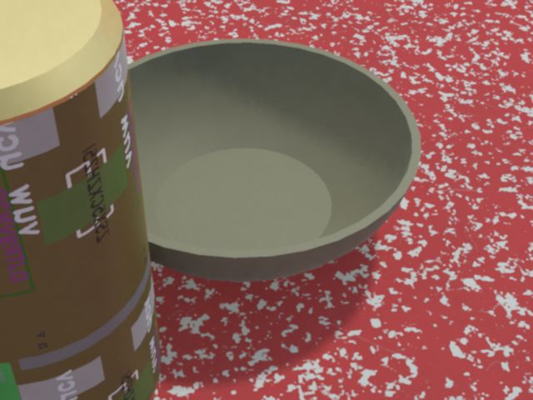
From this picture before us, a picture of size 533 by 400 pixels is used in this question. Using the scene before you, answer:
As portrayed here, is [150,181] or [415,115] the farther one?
[415,115]

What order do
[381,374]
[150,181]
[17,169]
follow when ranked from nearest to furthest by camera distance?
1. [17,169]
2. [381,374]
3. [150,181]

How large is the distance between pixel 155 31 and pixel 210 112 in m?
0.091

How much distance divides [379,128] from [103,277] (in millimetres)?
146

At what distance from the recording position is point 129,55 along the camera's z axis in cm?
39.1

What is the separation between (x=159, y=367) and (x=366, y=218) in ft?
0.250

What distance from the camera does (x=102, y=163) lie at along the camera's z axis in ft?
0.590

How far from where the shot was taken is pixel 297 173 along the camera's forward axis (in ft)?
1.059

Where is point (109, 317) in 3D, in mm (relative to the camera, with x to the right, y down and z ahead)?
(-38, 29, 206)

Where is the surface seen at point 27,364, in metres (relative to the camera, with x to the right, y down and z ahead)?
(-0.057, 0.039, 0.200)

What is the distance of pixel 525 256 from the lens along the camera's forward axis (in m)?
0.297

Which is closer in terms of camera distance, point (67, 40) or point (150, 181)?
point (67, 40)

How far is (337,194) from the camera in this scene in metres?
0.312

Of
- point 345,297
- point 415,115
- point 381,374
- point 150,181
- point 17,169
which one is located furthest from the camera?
point 415,115

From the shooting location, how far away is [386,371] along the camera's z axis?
0.850 ft

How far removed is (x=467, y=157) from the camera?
0.338 metres

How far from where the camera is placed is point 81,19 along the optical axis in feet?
0.575

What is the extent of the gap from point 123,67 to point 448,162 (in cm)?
18.6

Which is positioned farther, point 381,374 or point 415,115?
point 415,115

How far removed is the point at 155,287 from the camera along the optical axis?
284mm

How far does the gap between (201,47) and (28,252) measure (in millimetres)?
169

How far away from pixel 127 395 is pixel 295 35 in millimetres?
227

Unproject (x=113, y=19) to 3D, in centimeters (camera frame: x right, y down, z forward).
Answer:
(-3.2, -3.8, 18.0)
